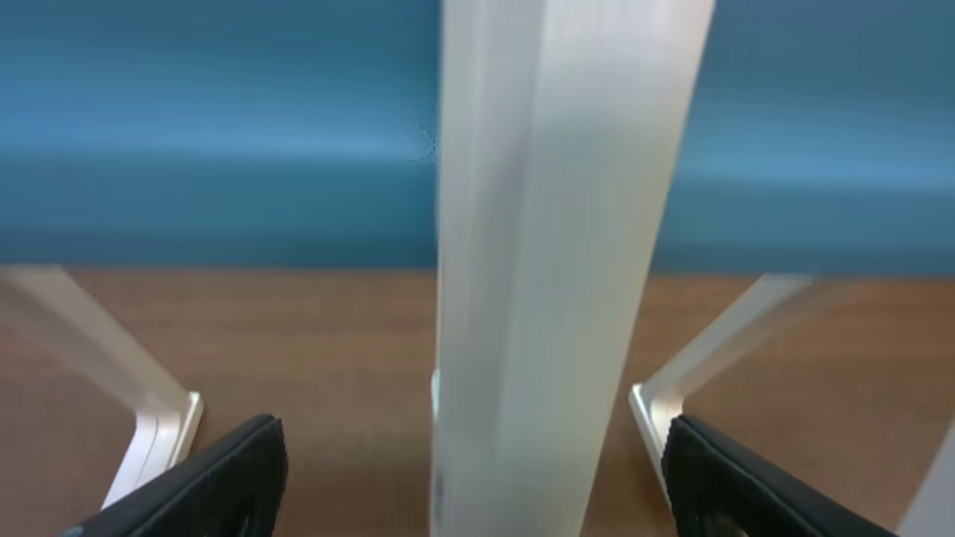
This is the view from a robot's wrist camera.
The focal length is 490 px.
Does reaching the stand leg seen at [48, 306] mean moving the hand left or right? Left, that's it.
The blue cloth seen at [220, 124]: left or right of the hand? That's left.
Distance the end effector must still advance to draw even with the stand leg seen at [48, 306]? I'd say 6.7 cm.
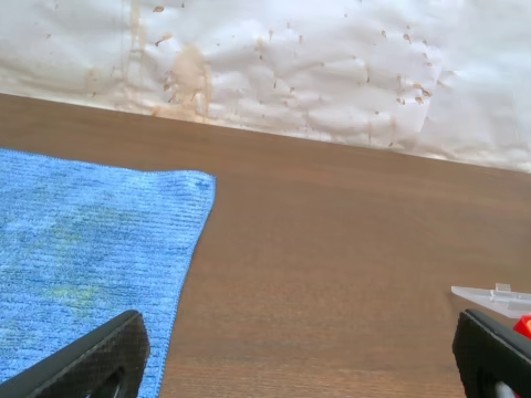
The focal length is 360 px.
Does reaching the blue cloth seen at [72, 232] mean moving the hand left or right? Left, that's it.
Distance the end effector must still advance to draw even with the blue cloth? I'd say 19.5 cm.
